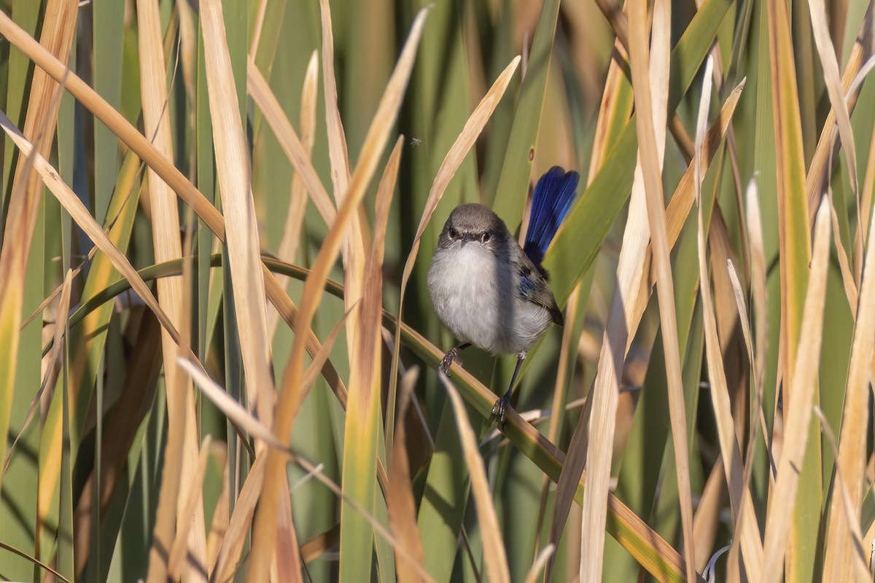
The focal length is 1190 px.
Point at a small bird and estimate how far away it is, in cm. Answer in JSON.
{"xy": [499, 276], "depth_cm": 44.8}
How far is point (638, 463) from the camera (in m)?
0.378
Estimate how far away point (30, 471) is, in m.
0.337
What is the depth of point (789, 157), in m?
0.314
